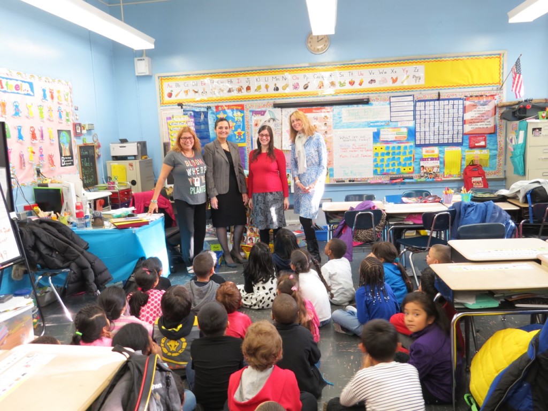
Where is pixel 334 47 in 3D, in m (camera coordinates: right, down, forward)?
(0.83, -2.16, 6.28)

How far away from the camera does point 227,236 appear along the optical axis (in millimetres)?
5176

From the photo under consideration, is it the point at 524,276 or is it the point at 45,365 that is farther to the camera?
the point at 524,276

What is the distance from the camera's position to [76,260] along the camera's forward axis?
3.72 meters

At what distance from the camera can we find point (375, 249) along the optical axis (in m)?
3.38

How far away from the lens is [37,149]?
4879 mm

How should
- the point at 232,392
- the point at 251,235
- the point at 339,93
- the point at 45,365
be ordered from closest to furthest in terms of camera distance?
1. the point at 45,365
2. the point at 232,392
3. the point at 251,235
4. the point at 339,93

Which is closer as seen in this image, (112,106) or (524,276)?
(524,276)

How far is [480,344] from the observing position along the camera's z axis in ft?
9.89

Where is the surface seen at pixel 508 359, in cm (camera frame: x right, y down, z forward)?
(98, 64, 191)

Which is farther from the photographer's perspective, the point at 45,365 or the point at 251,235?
the point at 251,235

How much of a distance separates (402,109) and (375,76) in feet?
1.87

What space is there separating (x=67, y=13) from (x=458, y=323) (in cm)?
424

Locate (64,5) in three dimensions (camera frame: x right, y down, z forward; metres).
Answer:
(-1.85, -1.77, 4.05)

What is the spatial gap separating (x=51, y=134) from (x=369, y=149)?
4008mm

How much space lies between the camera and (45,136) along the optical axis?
198 inches

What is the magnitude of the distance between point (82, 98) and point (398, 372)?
536 centimetres

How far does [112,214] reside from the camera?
4305mm

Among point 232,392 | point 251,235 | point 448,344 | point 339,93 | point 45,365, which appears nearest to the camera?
point 45,365

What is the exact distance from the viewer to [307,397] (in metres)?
2.09

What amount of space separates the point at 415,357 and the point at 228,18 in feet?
18.0

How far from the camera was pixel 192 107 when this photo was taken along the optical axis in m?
6.54

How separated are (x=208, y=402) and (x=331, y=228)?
2790 millimetres
